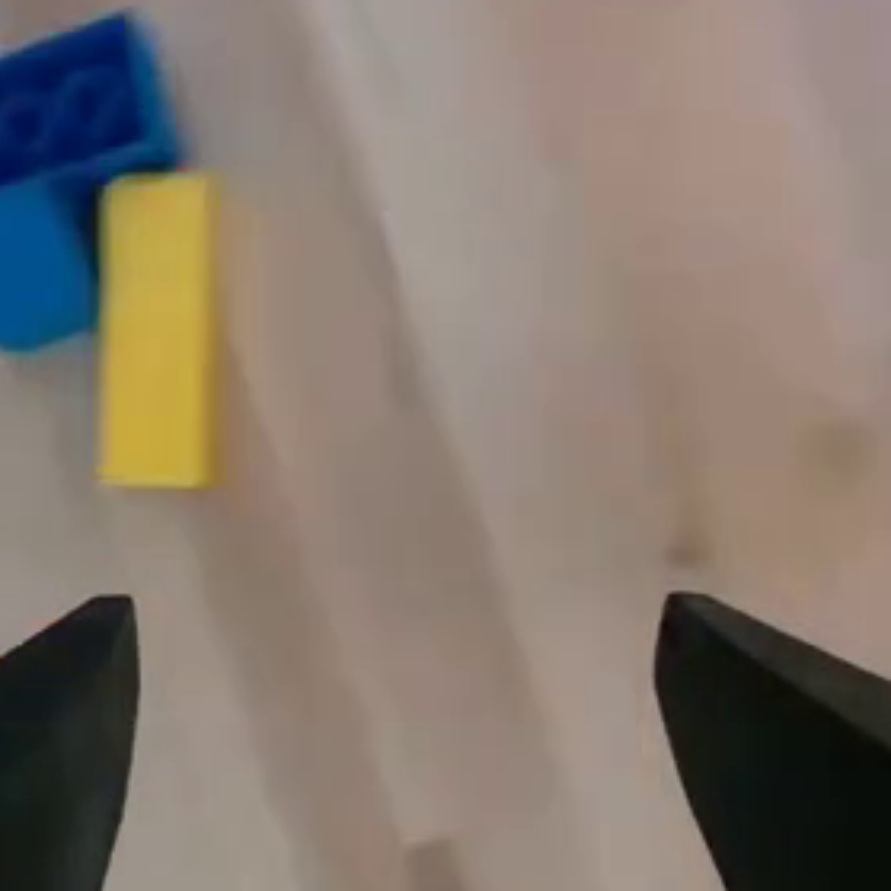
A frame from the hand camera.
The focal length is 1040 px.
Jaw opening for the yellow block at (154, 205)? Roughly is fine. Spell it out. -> Twenty-seven millimetres
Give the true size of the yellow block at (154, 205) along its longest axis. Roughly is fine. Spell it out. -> Seventy-one millimetres
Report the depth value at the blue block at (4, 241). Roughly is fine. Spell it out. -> Two hundred twenty-nine millimetres
